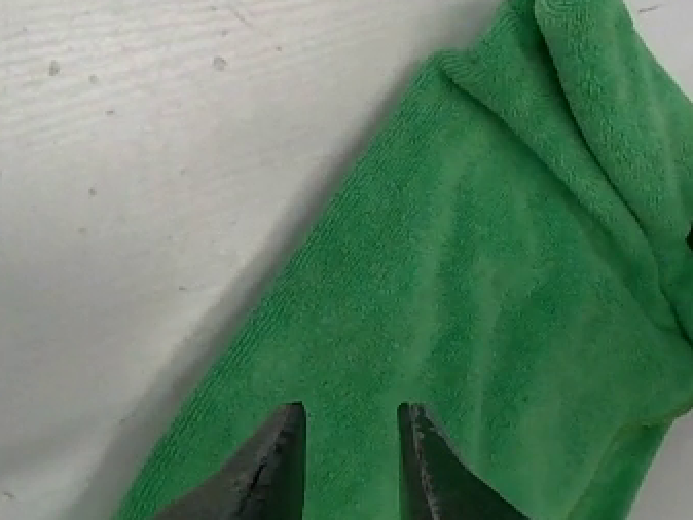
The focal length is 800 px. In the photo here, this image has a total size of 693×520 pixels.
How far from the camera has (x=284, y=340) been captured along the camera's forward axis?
0.227 m

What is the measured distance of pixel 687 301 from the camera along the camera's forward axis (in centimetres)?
26.4

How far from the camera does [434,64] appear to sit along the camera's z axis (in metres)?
0.241

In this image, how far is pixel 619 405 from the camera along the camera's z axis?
0.278m

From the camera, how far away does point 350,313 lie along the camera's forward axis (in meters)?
0.233

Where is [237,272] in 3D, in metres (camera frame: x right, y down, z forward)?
(-0.030, 0.003, 0.225)

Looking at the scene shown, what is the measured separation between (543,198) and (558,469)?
3.73 inches

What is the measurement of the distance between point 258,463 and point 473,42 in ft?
0.576

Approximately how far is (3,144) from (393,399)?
12.7 cm

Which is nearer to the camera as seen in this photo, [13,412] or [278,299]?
[13,412]

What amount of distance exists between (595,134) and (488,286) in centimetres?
5.7

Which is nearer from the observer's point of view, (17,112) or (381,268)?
(17,112)

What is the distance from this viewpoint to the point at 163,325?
0.218 m

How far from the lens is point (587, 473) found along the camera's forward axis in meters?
0.279

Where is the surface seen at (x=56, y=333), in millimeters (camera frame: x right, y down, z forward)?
(-73, 19, 207)

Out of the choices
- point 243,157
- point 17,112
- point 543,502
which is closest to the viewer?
point 17,112

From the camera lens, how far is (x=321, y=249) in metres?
0.229

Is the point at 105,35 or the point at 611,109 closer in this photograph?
the point at 105,35

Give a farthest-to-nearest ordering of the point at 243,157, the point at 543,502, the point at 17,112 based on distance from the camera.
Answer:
the point at 543,502, the point at 243,157, the point at 17,112

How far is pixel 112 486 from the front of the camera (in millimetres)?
215

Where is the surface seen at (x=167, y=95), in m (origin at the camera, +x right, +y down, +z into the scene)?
(-0.046, -0.043, 0.214)

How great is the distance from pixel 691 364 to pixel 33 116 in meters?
0.229

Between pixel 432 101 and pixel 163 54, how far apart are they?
7.9cm
